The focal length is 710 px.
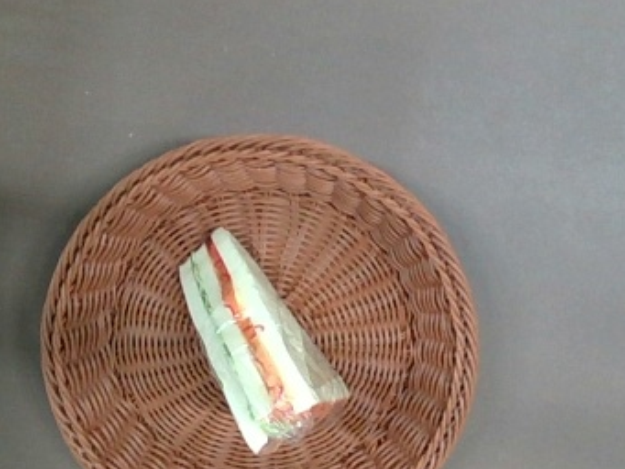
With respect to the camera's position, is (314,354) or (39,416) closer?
(314,354)

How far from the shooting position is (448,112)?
512mm

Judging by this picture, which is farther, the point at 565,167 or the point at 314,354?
the point at 565,167

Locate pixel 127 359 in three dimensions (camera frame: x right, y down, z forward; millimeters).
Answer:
(-136, 92, 515)

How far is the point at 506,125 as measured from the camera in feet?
1.687

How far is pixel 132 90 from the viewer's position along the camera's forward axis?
1.662ft

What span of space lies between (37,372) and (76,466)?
79mm

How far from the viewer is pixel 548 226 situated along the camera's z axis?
0.523 m

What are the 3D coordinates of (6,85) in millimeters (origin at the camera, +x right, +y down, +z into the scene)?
(-218, -106, 505)

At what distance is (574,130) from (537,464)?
25.3cm

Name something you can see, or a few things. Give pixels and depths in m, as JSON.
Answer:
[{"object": "round wicker basket", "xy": [391, 438], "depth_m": 0.513}]

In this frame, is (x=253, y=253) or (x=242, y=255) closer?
(x=242, y=255)

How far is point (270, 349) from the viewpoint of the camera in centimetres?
42.3

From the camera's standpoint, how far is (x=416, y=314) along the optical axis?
0.509 meters

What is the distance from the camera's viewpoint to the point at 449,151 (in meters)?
0.515

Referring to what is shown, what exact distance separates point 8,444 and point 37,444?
0.90 inches

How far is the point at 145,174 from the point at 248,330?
4.77 inches

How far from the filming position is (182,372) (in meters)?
0.515
